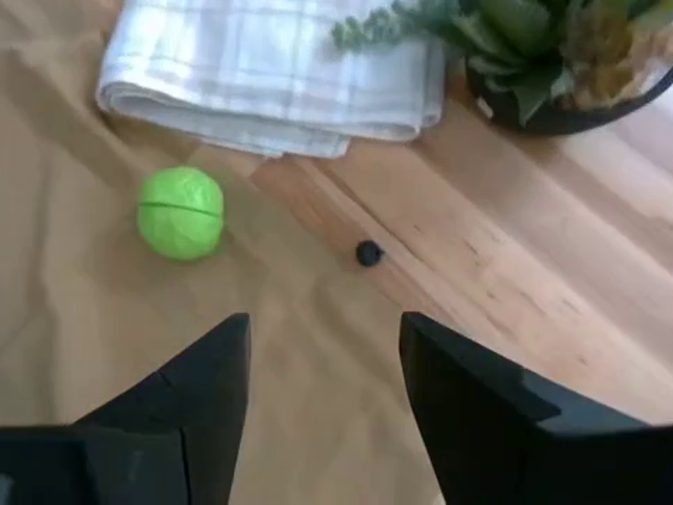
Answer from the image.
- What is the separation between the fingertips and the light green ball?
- Around 0.155 meters, I'd say.
